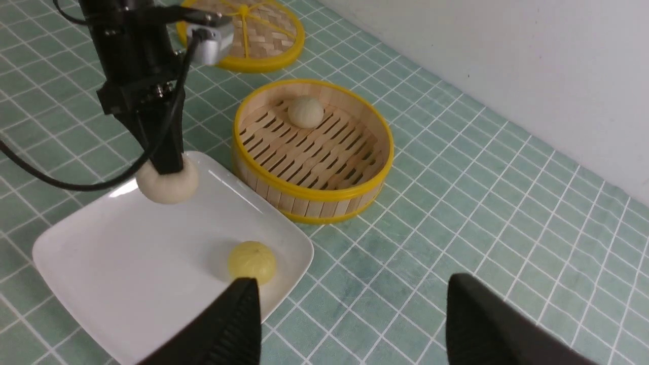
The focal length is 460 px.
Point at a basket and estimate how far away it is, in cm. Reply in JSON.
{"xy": [314, 170], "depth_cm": 64.2}
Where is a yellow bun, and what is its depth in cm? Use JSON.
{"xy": [251, 260], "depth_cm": 51.1}
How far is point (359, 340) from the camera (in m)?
0.53
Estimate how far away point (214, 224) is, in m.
0.58
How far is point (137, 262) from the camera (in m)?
0.53
